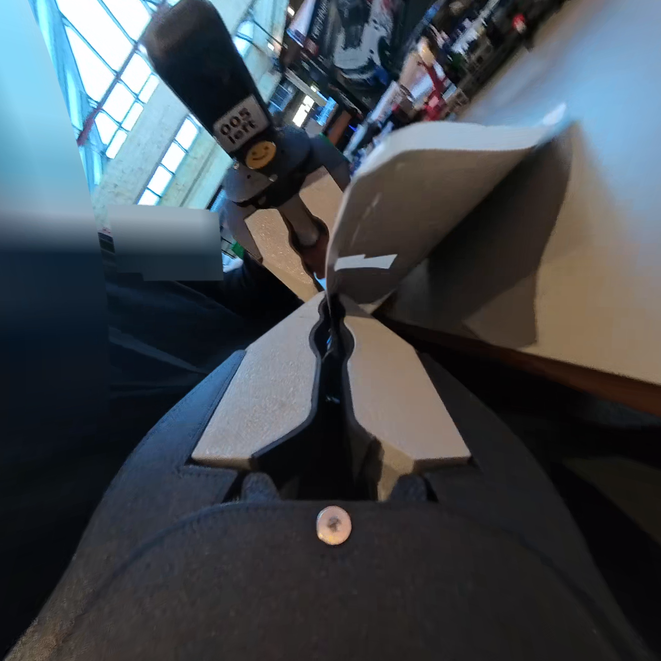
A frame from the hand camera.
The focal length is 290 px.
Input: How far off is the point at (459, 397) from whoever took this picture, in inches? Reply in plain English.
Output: I'd say 3.1 in.
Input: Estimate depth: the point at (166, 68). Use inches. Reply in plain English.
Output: I'd say 6.0 in.
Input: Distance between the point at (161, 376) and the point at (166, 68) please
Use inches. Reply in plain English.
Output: About 8.7 in apart.
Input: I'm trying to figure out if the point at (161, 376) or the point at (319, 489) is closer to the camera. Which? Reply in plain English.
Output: Closer: the point at (319, 489)
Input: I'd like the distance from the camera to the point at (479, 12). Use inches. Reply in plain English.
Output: Roughly 8.7 in from the viewpoint.
